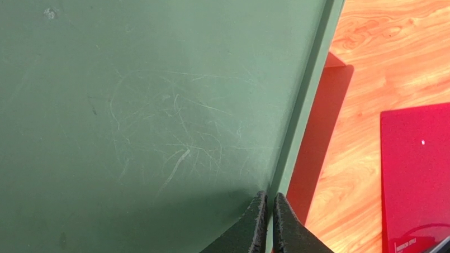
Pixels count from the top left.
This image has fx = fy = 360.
Q1. is it lined up with the green drawer at (101, 100) within 1 inch or not
A1. no

Q2. depth of the green drawer at (101, 100)
A2. Roughly 4.7 inches.

